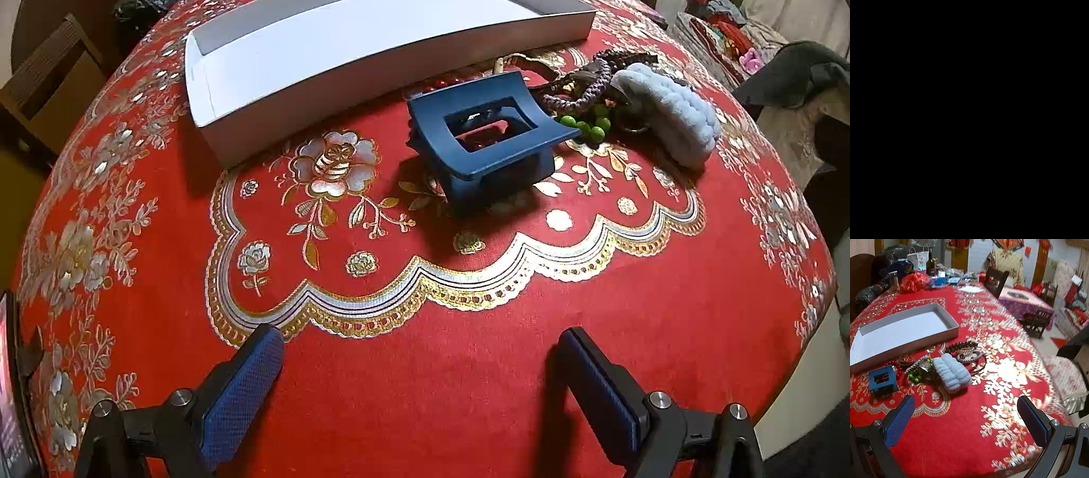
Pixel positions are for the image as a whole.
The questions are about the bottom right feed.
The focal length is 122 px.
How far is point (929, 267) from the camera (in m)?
0.79
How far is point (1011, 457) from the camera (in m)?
0.15
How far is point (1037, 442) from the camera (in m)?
0.06
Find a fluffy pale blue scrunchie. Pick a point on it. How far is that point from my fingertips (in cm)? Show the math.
Where the fingertips would meet: pixel (965, 395), depth ~ 12.9 cm
Fluffy pale blue scrunchie: pixel (951, 374), depth ~ 21.6 cm
Ahead = object depth - fingertip depth = 21.6 - 12.9 = 8.7 cm
Right of the fingertips ~ -2.4 cm
Down from the fingertips ~ -1.5 cm
Total distance = sqrt(ahead**2 + right**2 + down**2) = sqrt(8.7**2 + (-2.4)**2 + (-1.5)**2) = 9.1 cm
